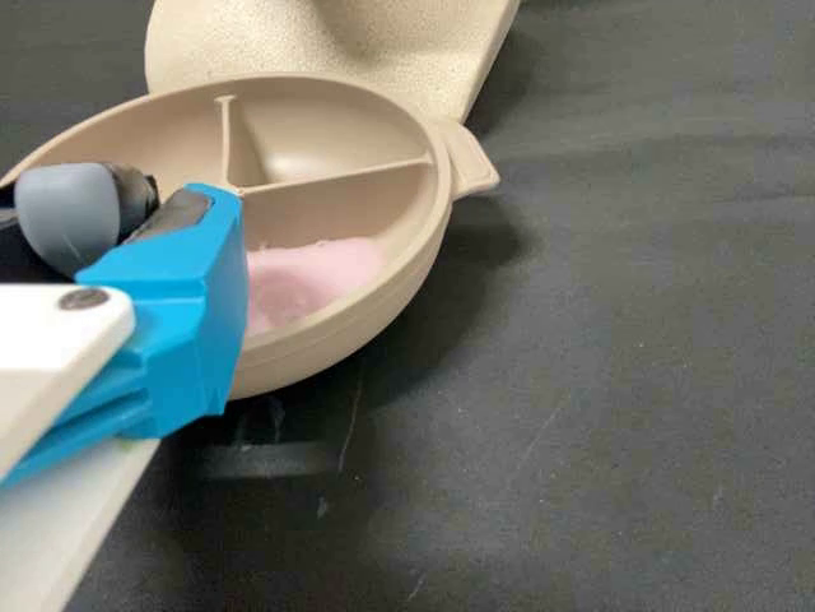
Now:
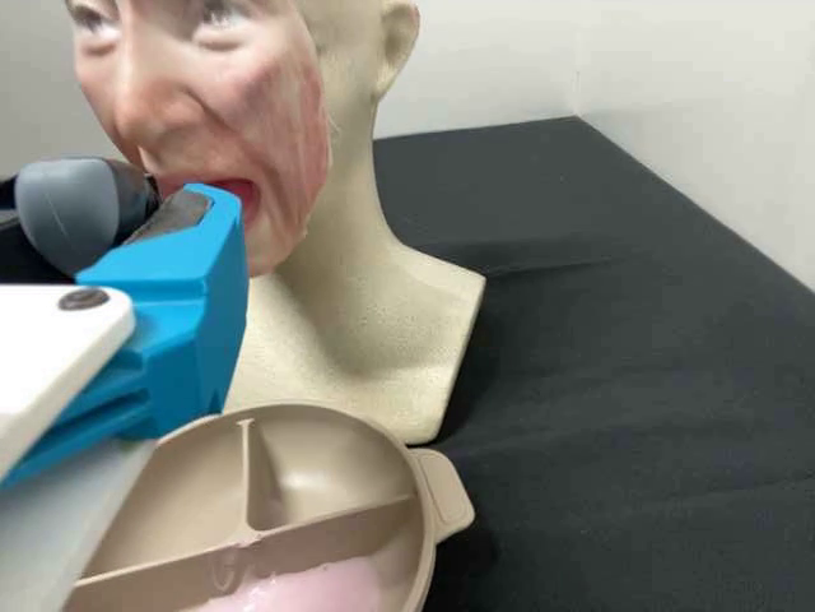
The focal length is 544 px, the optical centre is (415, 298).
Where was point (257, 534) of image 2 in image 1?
[239, 188]
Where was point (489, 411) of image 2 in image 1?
[518, 124]
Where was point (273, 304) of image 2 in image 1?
out of view
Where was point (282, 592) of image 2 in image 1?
[273, 265]
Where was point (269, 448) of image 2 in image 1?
[254, 131]
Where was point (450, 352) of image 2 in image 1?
[479, 36]
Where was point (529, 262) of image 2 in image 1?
out of view
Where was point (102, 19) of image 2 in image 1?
out of view
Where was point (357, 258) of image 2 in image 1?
out of view
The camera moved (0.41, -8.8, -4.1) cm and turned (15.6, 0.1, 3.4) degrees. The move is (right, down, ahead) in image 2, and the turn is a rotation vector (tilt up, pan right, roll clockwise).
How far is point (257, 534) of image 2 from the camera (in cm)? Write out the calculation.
Match in image 1: (239, 188)
Lens distortion: small
With the camera's turn undone = (239, 188) rotated by (-15.6, -0.1, -3.4) degrees = (239, 348)
Disparity in y = 348 − 534 = -186 px
Pixels from centre = 348 − 298 = 50 px
Depth = (focal length × move down − pixels from centre × move ahead) ÷ disparity = (544 × (-8.8) − 50 × (-4.1)) ÷ (-186) = (-4787.2 − (-205)) ÷ (-186) = -4582.2 ÷ (-186) = 24.6 cm
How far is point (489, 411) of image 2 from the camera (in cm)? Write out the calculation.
Match in image 1: (518, 124)
Lens distortion: small
With the camera's turn undone = (518, 124) rotated by (-15.6, -0.1, -3.4) degrees = (506, 272)
Disparity in y = 272 − 411 = -139 px
Pixels from centre = 272 − 298 = -26 px
Depth = (focal length × move down − pixels from centre × move ahead) ÷ disparity = (544 × (-8.8) − (-26) × (-4.1)) ÷ (-139) = (-4787.2 − 106.6) ÷ (-139) = -4893.8 ÷ (-139) = 35.2 cm
